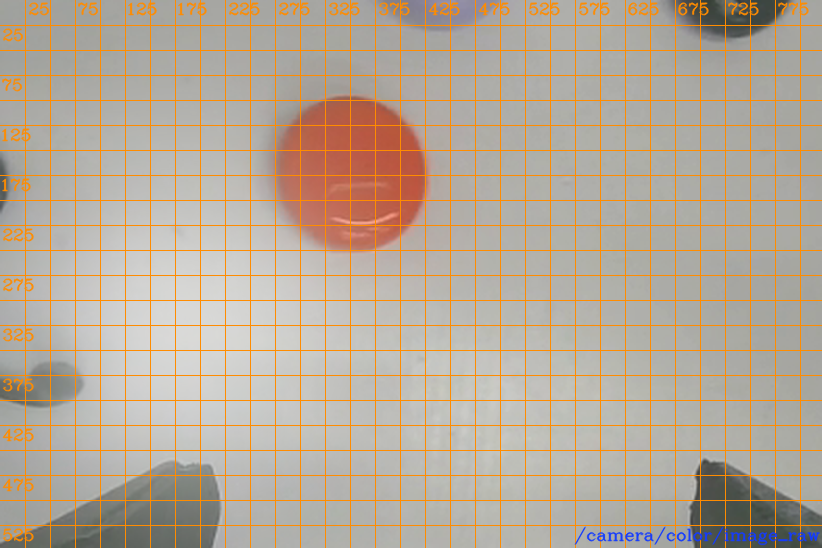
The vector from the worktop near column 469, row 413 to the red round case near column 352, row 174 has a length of 9.1 cm.
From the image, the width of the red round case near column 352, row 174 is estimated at 4.9 cm.
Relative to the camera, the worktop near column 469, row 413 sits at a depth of 28.9 cm.
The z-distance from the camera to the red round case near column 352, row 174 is 25.5 cm.
